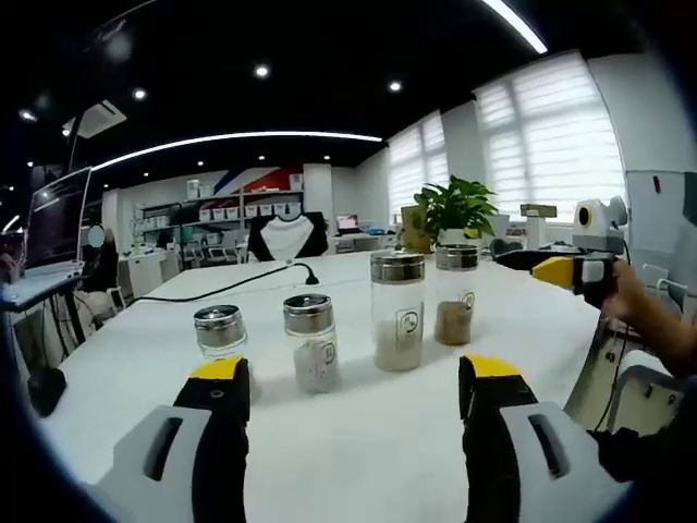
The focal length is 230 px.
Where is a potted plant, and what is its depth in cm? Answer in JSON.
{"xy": [459, 207], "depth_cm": 85.4}
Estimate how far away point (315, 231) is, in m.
1.27
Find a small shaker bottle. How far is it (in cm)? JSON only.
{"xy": [395, 271], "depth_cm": 20.4}
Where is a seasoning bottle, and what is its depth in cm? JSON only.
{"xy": [455, 260], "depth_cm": 24.7}
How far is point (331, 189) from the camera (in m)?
5.48
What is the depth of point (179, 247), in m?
3.33
